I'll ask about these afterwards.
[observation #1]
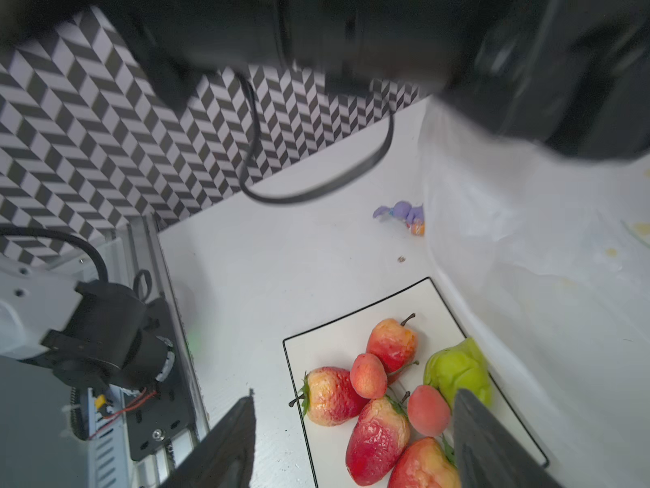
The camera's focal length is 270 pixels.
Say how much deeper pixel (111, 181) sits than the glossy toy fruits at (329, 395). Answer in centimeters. Pixel (111, 181) is farther by 20.8 cm.
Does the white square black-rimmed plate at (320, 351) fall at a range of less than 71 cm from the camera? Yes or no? Yes.
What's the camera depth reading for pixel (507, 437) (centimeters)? Somewhere near 6.5 cm.
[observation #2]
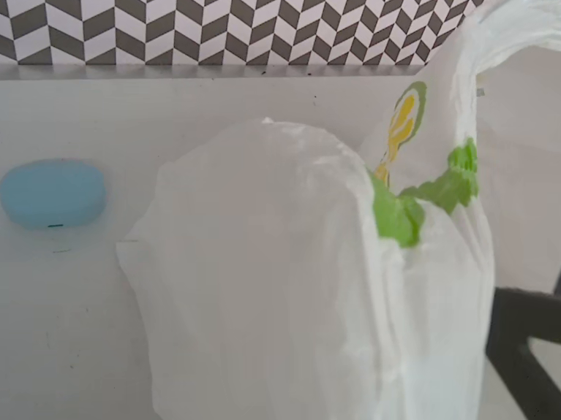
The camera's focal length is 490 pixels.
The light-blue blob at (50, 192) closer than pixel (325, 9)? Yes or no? Yes.
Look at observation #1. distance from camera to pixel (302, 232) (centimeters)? That's 47.2 cm.
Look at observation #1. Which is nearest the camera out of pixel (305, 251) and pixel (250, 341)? Looks like pixel (250, 341).
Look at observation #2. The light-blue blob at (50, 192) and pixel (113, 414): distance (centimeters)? Looks like 14.7 cm.
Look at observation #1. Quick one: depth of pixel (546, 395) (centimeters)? Close to 28.7 cm.
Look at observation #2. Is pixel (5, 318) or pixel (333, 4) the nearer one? Pixel (5, 318) sits closer.
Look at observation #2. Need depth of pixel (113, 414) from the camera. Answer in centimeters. Maybe 31.9 cm.
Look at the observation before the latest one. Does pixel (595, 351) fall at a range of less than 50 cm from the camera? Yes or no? Yes.
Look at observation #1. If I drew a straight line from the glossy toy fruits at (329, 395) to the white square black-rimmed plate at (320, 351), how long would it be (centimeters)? I get 7.8 cm.
